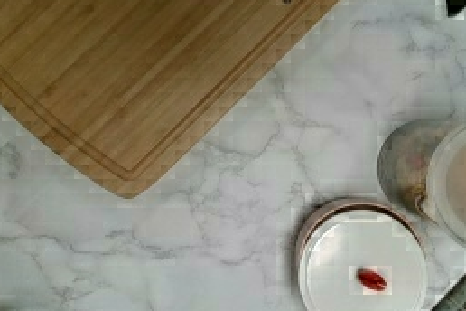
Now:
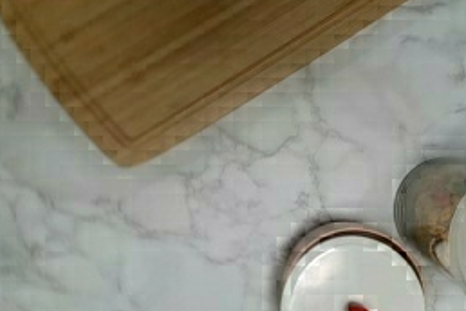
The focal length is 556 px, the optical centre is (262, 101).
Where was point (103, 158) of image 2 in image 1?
[108, 194]
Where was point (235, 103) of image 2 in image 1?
[217, 116]
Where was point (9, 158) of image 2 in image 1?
[21, 213]
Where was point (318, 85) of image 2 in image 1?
[287, 82]
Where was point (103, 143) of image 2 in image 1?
[105, 180]
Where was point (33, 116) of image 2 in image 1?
[34, 170]
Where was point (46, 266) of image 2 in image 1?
[80, 306]
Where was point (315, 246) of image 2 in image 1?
[317, 229]
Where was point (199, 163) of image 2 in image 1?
[196, 177]
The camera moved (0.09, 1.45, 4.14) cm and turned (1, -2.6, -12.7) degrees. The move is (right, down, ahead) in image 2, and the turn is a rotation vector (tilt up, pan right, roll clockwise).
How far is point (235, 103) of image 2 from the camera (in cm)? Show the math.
In image 1: (217, 116)
Lens distortion: small
Corrected for the turn = (217, 116) rotated by (-1, 2.6, 12.7) degrees = (239, 118)
Shift in y = 118 - 103 = 15 px
Pixels from centre = 118 - 101 = 17 px
Depth = (focal length · move down - pixels from centre · move ahead) / shift = (556 · 1.45 - 17 · 4.14) / 15 = (806.2 - 70.38) / 15 = 735.82 / 15 = 49.1 cm
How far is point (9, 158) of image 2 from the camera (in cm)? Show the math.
In image 1: (21, 213)
Lens distortion: small
Corrected for the turn = (21, 213) rotated by (-1, 2.6, 12.7) degrees = (30, 169)
Shift in x = 30 - 9 = 21 px
Pixels from centre = 30 - 262 = -232 px
Depth = (focal length · move right - pixels from centre · move ahead) / shift = (556 · 0.09 - (-232) · 4.14) / 21 = (50.04 - (-960.48)) / 21 = 1010.52 / 21 = 48.1 cm
